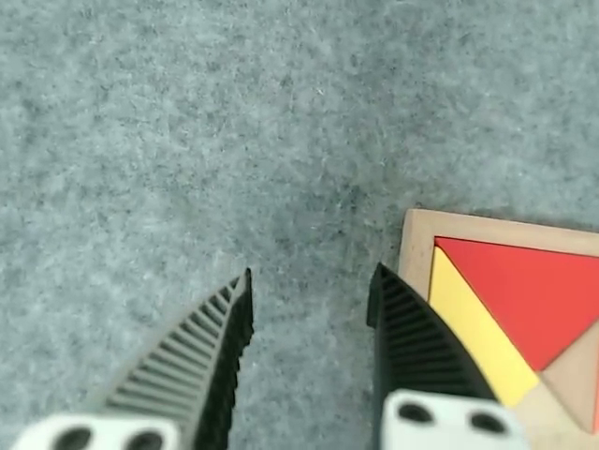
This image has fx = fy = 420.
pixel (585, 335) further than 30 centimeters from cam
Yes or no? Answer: No.
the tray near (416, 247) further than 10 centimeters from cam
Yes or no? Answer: Yes.
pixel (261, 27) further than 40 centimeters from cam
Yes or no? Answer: No.
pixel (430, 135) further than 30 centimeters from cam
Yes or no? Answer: No.
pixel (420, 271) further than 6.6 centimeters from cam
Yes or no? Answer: Yes.
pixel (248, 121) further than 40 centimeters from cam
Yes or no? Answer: No.
